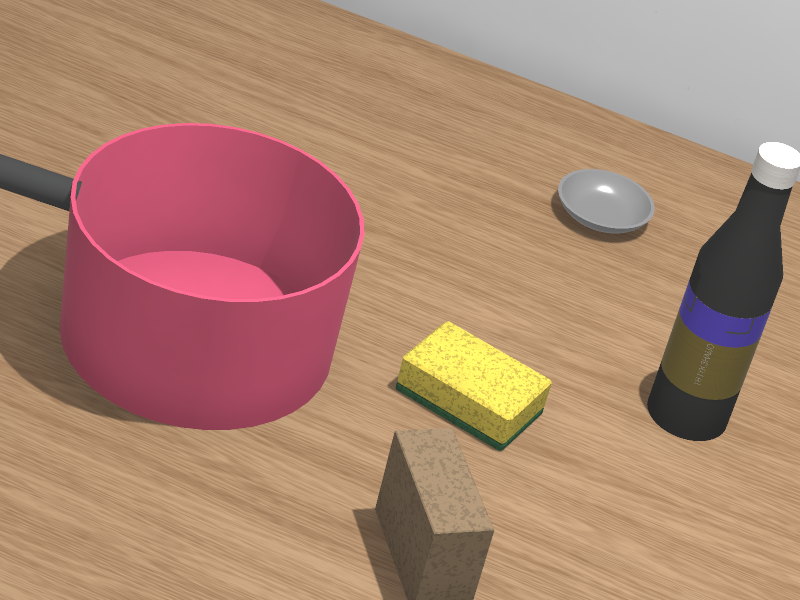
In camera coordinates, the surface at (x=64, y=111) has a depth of 172cm.
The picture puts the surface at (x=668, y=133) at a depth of 186cm.
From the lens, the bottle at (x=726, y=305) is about 147cm away.
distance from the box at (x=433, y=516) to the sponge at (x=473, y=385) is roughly 19cm
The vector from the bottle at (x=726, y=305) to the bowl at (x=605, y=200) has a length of 30cm.
